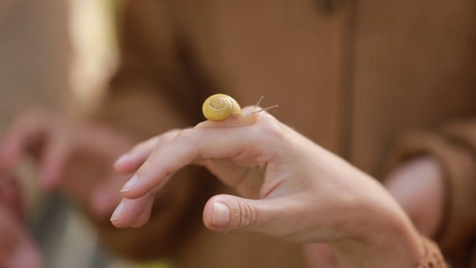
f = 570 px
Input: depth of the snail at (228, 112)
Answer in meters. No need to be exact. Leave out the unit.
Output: 0.28
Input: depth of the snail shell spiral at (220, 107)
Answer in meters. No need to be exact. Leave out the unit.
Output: 0.28
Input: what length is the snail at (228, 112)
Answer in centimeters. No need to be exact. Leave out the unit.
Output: 4
